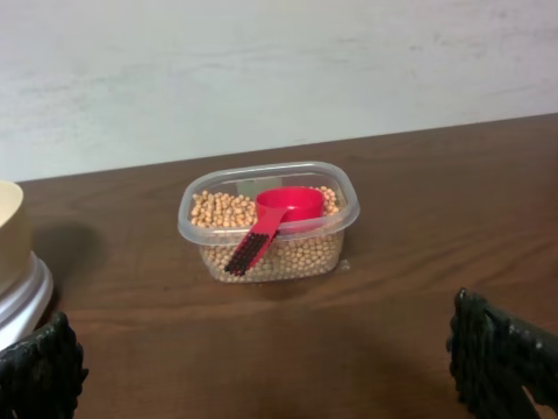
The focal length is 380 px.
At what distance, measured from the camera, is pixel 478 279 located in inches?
13.34

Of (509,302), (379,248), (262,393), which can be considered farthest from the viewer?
(379,248)

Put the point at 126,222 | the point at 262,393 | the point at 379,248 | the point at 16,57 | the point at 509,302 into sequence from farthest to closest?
the point at 16,57
the point at 126,222
the point at 379,248
the point at 509,302
the point at 262,393

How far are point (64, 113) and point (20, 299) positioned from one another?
1.124 feet

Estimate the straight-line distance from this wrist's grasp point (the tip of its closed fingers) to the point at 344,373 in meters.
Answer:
0.20

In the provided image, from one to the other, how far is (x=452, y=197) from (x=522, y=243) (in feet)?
0.32

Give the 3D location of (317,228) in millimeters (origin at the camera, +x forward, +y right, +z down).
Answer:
(306, 31, 15)

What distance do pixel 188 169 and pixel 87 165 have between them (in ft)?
0.57

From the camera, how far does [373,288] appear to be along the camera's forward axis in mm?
339

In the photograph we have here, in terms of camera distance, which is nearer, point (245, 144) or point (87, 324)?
point (87, 324)

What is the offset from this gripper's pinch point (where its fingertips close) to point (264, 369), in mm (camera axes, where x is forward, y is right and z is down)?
(181, -4, 83)

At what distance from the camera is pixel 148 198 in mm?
511

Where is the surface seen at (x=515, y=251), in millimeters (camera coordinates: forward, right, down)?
(365, 220, 40)

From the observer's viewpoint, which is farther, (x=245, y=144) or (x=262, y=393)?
(x=245, y=144)

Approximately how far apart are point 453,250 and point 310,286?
14.5 cm

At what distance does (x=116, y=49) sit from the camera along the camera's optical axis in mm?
515

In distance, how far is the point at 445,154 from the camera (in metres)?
0.55

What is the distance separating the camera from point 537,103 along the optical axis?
643mm

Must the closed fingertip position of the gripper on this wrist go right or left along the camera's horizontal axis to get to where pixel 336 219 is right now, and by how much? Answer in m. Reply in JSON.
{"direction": "right", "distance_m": 0.053}

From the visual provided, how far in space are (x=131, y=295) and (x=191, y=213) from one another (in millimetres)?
99

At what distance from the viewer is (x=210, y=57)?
0.54 m

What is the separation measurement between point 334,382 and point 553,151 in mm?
471

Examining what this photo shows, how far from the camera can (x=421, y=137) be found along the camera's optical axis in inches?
23.90

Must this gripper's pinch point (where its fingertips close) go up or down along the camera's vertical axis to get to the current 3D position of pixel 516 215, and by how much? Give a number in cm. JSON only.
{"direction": "up", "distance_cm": 2.8}

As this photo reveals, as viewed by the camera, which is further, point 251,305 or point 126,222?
point 126,222

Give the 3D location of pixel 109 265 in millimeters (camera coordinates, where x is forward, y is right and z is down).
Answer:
(391, -181, 60)

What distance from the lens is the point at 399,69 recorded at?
1.922ft
